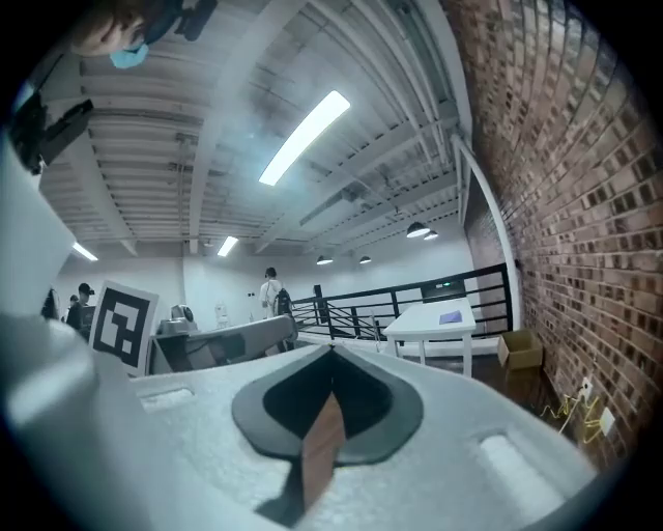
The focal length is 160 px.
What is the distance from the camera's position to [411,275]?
638.6 centimetres

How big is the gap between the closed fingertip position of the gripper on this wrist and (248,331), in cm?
7.6

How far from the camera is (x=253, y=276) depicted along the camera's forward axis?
14.988ft

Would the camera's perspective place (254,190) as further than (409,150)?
Yes

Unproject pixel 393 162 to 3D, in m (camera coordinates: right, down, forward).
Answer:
(1.026, -1.783, 2.299)

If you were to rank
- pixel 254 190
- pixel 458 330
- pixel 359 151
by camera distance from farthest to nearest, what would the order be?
pixel 254 190, pixel 359 151, pixel 458 330

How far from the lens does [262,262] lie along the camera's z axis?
4884 mm

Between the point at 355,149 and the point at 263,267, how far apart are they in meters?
4.261

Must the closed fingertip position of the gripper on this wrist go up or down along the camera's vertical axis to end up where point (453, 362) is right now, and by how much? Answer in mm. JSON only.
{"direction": "down", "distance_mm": 1040}

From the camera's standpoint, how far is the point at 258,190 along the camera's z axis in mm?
2408

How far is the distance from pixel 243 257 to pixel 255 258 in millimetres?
371

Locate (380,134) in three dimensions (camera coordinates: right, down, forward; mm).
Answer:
(650, -1806, 1721)

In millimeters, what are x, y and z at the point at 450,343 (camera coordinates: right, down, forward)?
(1517, 998, 1641)

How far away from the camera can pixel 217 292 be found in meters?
3.712

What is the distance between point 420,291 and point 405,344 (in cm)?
526.7

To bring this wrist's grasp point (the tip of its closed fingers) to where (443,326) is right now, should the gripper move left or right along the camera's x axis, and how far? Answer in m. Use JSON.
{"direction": "right", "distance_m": 0.703}

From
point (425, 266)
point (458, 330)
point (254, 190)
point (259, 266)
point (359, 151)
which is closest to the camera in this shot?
point (458, 330)

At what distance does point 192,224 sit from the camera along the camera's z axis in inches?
88.39

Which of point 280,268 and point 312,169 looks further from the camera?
point 280,268

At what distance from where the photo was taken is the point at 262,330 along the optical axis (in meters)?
0.142

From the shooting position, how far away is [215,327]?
348.5cm

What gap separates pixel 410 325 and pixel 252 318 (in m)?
4.498

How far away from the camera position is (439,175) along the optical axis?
9.079 ft

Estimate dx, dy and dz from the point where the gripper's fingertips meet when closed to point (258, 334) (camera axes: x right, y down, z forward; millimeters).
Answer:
(-65, 12, 31)

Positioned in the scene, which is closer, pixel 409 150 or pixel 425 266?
pixel 409 150

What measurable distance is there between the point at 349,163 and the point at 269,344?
2.590 meters

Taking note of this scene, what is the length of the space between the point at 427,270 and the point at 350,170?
5532 millimetres
